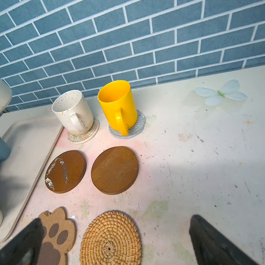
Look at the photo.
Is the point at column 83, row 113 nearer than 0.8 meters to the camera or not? yep
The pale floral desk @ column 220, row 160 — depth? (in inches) roughly 12.1 inches
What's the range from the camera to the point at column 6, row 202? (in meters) roughly 0.340 meters
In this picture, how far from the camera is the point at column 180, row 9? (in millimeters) roughly 404 millimeters
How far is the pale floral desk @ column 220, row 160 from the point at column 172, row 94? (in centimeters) roughly 22.4 centimeters
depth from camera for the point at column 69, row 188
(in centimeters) roughly 32.3 centimeters
